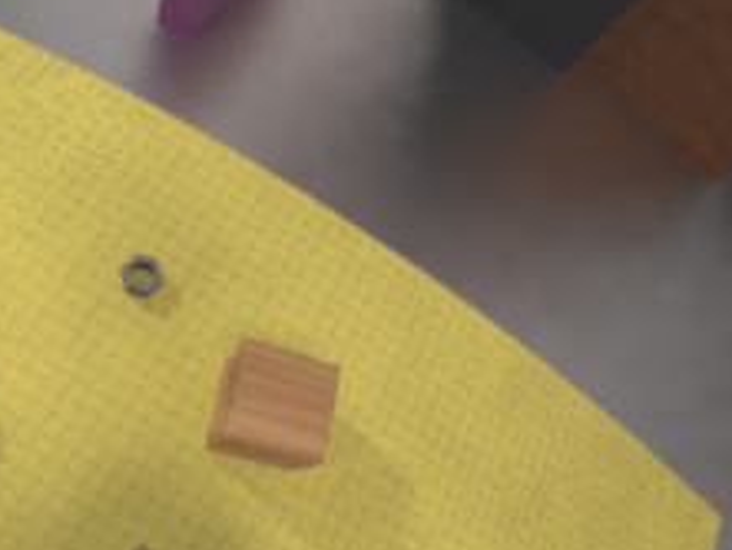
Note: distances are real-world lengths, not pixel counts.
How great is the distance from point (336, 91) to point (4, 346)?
1.29 m

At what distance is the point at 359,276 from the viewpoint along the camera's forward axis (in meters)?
0.30

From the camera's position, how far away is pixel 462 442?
0.946ft

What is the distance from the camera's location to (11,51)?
0.26 m

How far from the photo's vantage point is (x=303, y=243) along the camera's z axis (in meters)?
0.29

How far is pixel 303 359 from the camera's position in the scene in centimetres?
22.5

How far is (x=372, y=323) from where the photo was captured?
11.40 inches

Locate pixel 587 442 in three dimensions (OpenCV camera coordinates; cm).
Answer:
(13.2, 8.9, 32.8)

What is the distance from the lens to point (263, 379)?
8.45 inches

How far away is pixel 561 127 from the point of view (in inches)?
69.84

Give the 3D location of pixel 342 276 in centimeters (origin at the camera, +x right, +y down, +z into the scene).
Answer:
(-1.1, 0.1, 29.2)
